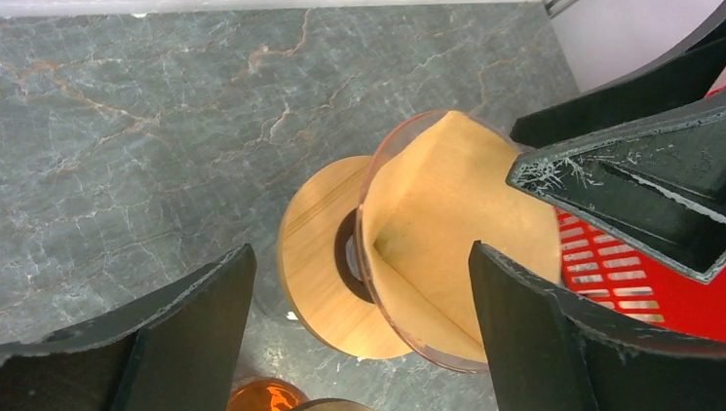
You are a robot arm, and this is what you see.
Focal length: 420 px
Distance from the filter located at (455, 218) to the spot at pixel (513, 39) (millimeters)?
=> 482 millimeters
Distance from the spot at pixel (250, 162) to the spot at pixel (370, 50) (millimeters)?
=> 198 millimeters
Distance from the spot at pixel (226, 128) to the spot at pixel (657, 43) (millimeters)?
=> 608 millimeters
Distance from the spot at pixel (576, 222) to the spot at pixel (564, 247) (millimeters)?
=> 40 millimeters
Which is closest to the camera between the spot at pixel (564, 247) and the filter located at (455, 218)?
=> the filter located at (455, 218)
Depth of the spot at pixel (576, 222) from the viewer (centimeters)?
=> 48.0 centimeters
